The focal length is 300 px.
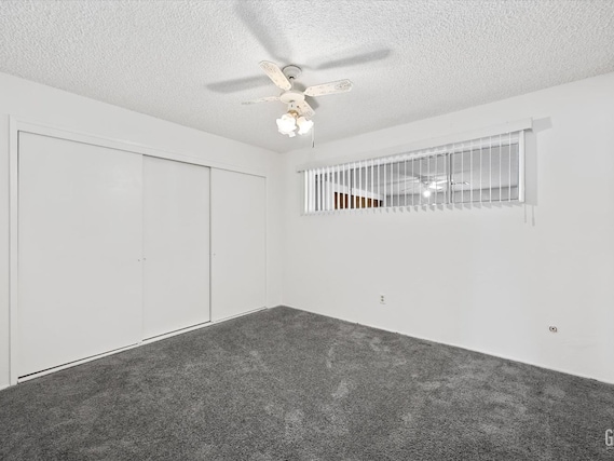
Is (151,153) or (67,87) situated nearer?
(67,87)

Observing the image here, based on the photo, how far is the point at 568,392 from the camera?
7.37 feet

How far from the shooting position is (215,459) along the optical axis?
1.59 meters

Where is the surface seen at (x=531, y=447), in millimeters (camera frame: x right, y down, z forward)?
(1263, 1222, 1693)

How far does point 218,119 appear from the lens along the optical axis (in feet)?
10.9

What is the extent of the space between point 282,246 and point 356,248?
1364mm

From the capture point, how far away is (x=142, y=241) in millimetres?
3205

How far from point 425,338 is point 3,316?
3.90 meters

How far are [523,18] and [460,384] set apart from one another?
8.31ft

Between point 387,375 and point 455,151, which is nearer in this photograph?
point 387,375

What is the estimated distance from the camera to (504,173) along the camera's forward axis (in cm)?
288

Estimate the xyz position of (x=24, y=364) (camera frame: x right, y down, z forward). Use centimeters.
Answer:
(-236, 112, 243)

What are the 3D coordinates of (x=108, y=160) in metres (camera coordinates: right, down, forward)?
(-1.98, -0.70, 2.93)

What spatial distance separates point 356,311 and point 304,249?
3.83ft

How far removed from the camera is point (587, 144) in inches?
98.4

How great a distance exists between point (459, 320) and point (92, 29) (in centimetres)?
387

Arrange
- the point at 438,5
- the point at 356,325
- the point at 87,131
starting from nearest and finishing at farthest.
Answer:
the point at 438,5 < the point at 87,131 < the point at 356,325

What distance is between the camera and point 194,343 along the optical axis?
10.5 ft

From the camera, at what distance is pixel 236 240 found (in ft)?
13.8

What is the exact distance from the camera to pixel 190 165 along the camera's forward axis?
3691 millimetres

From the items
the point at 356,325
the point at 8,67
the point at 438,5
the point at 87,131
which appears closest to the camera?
the point at 438,5

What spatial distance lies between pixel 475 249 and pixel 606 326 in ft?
3.59

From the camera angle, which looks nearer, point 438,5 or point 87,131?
point 438,5
